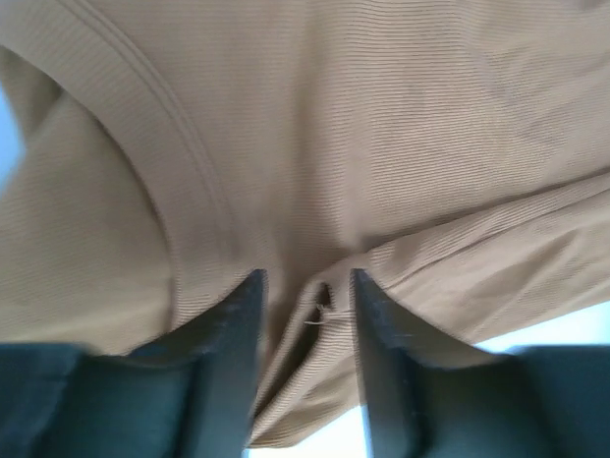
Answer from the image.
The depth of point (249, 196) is 151mm.
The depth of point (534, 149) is 192mm.
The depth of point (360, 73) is 148mm.
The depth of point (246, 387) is 113mm.
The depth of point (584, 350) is 32mm.
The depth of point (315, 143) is 154mm.
